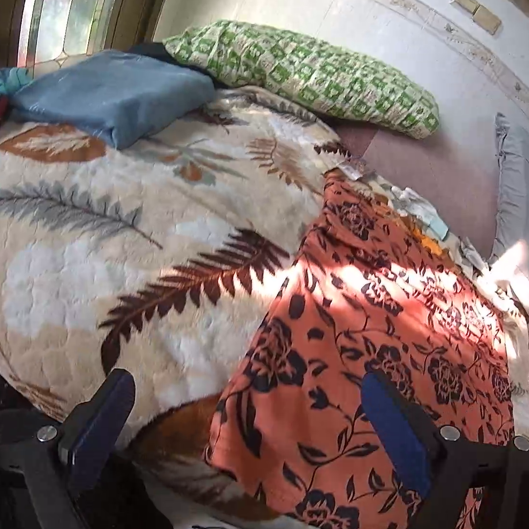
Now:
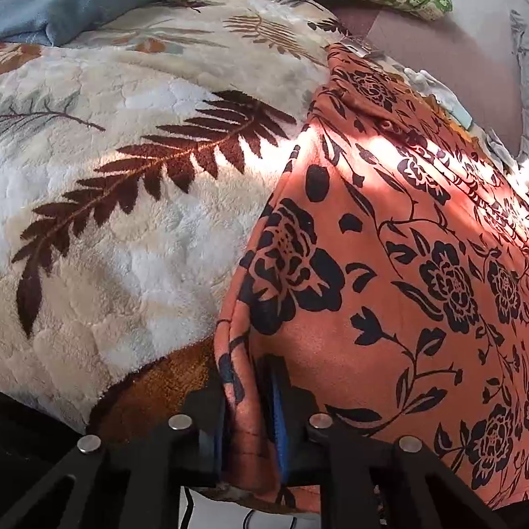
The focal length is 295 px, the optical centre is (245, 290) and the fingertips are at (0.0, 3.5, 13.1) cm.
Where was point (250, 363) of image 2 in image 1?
[237, 408]
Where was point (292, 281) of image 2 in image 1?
[276, 366]
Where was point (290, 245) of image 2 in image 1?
[276, 345]
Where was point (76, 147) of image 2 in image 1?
[143, 258]
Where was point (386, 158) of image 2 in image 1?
[353, 283]
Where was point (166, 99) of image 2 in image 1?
[203, 231]
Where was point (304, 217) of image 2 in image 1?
[286, 329]
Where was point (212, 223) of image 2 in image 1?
[229, 328]
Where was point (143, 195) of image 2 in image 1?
[189, 303]
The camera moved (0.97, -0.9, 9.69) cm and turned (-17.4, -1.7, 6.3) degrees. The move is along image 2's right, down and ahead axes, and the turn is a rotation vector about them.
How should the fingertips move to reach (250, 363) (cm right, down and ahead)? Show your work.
Match in image 1: (237, 408)
Lens distortion: too large to triangulate
Estimated depth ≈ 10.9 cm
Right of the camera = (x - centre x) × depth / focal length = (250 - 245) × 10.9 / 295 = 0.2 cm
Down from the camera = (y - centre y) × depth / focal length = (363 - 290) × 10.9 / 295 = 2.7 cm
Offset = (right, down, depth) - fingertips = (0.2, 2.7, 10.9) - (0.0, 3.5, 13.1) = (0.2, -0.8, -2.2) cm
Between the fingers? maybe
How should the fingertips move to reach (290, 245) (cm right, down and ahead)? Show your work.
Match in image 1: (276, 345)
Lens distortion: small
With the camera's turn undone = (276, 345) rotated by (17.4, 1.7, -6.3) degrees = (286, 251)
Shift in y = 251 - 245 = 6 px, too small to triangulate
Estimated depth ≈ 14.1 cm
Right of the camera = (x - centre x) × depth / focal length = (290 - 245) × 14.1 / 295 = 2.2 cm
Down from the camera = (y - centre y) × depth / focal length = (245 - 290) × 14.1 / 295 = -2.2 cm
Offset = (right, down, depth) - fingertips = (2.2, -2.2, 14.1) - (0.0, 3.5, 13.1) = (2.2, -5.7, 1.0) cm
Between the fingers? no
